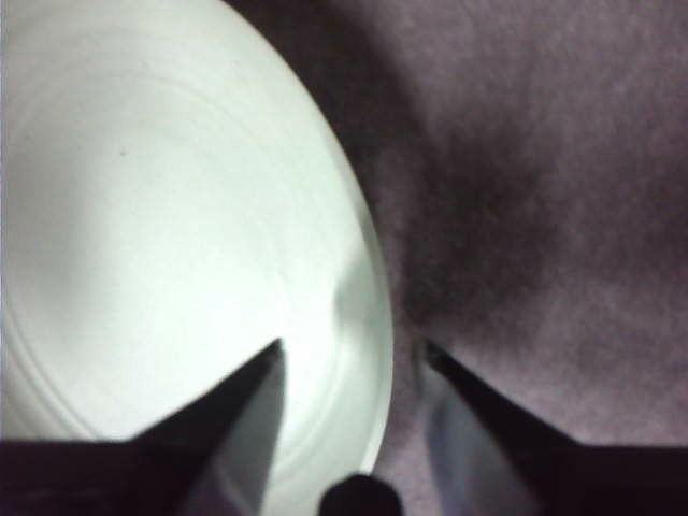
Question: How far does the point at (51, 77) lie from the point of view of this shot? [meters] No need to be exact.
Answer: about 0.17 meters

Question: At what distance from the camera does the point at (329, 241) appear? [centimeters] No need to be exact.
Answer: about 14 centimeters

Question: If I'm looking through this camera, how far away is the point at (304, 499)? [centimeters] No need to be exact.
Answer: about 17 centimeters

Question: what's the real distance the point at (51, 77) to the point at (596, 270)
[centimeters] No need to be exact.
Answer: about 18 centimeters

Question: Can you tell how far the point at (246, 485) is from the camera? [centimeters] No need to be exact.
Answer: about 9 centimeters

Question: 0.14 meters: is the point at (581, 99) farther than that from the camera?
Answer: nope

